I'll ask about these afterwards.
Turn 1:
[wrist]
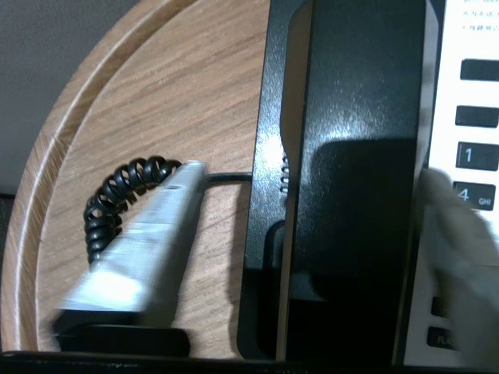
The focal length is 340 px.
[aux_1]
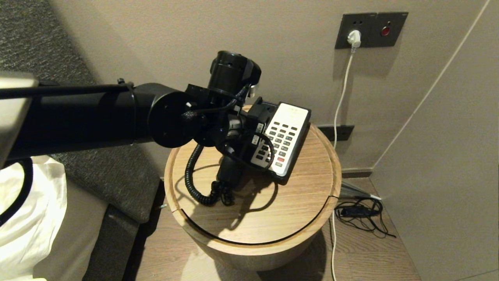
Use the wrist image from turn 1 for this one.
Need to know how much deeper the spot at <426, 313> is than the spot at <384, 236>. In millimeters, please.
29
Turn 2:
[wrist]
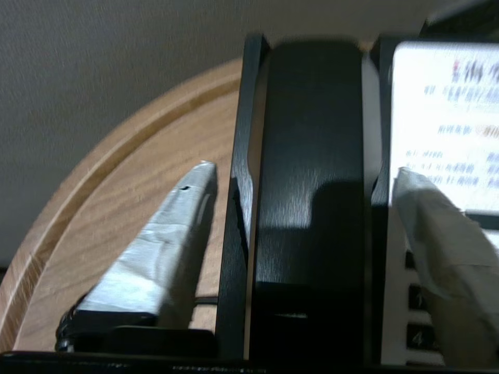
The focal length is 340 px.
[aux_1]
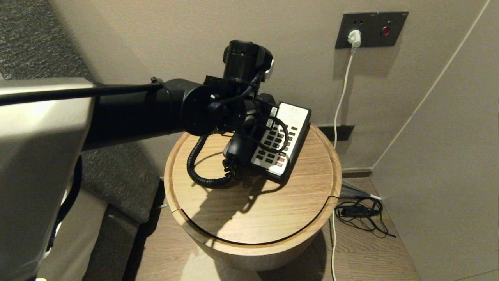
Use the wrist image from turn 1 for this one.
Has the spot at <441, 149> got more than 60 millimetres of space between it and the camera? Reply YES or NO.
YES
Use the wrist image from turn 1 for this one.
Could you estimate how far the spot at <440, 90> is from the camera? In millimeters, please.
121
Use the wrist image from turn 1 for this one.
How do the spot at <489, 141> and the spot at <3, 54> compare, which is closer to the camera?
spot at <489, 141>
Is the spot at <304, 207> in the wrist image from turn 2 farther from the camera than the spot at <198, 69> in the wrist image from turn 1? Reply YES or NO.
NO
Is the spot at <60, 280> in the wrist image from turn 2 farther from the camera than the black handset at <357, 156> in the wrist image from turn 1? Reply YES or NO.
YES
